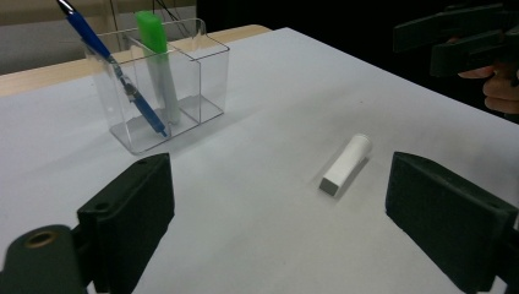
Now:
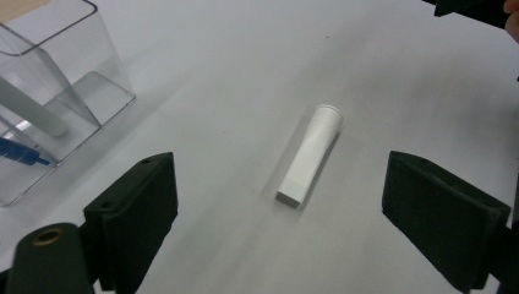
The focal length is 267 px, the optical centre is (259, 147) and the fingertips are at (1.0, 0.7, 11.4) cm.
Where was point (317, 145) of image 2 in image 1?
[352, 156]
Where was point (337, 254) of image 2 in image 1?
[364, 231]
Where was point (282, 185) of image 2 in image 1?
[325, 174]
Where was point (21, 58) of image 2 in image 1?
[190, 62]
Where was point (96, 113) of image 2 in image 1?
[200, 114]
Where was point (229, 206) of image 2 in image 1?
[284, 186]
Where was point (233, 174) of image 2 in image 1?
[288, 168]
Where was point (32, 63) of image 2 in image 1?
[193, 69]
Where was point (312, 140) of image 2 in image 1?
[349, 153]
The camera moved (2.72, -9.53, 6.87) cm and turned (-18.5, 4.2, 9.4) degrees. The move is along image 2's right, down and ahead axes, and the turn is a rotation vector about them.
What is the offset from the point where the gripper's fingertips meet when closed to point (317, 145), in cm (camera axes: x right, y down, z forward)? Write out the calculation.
Match in image 1: (352, 156)
Lens distortion: small
Corrected for the turn = (352, 156) rotated by (18.5, -4.2, -9.4) degrees = (328, 54)
Parallax in y = 54 − 145 = -91 px
Pixels from centre = 54 − 147 = -93 px
Depth = (focal length × move down − pixels from centre × move ahead) ÷ parallax = (267 × (-9.53) − (-93) × 6.87) ÷ (-91) = (-2544.51 − (-638.91)) ÷ (-91) = -1905.6 ÷ (-91) = 20.9 cm
Right of the camera = (x − centre x) × depth ÷ focal length = (317 − 259) × 20.9 ÷ 267 = 4.5 cm
Down from the camera = (y − centre y) × depth ÷ focal length = (145 − 147) × 20.9 ÷ 267 = -0.2 cm
From the fingertips = (right, down, depth) − fingertips = (4.5, -0.2, 20.9) − (1.0, 0.7, 11.4) = (3.5, -0.9, 9.5) cm
Is that point where the fingertips would close? no
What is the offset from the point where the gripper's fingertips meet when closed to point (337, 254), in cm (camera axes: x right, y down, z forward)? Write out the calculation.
Match in image 1: (364, 231)
Lens distortion: small
Corrected for the turn = (364, 231) rotated by (18.5, -4.2, -9.4) degrees = (343, 126)
Parallax in y = 126 − 254 = -128 px
Pixels from centre = 126 − 147 = -21 px
Depth = (focal length × move down − pixels from centre × move ahead) ÷ parallax = (267 × (-9.53) − (-21) × 6.87) ÷ (-128) = (-2544.51 − (-144.27)) ÷ (-128) = -2400.24 ÷ (-128) = 18.8 cm
Right of the camera = (x − centre x) × depth ÷ focal length = (337 − 259) × 18.8 ÷ 267 = 5.5 cm
Down from the camera = (y − centre y) × depth ÷ focal length = (254 − 147) × 18.8 ÷ 267 = 7.5 cm
From the fingertips = (right, down, depth) − fingertips = (5.5, 7.5, 18.8) − (1.0, 0.7, 11.4) = (4.5, 6.8, 7.4) cm
Is that point where the fingertips would close? no
